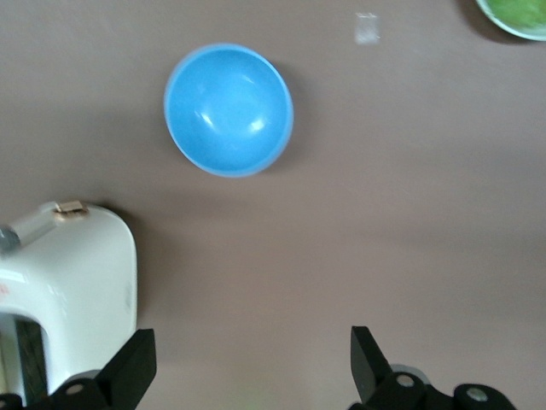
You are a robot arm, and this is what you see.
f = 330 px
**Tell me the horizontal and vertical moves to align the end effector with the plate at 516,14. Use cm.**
25.7 cm right, 24.5 cm up.

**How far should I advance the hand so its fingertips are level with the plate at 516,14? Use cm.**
19.6 cm.

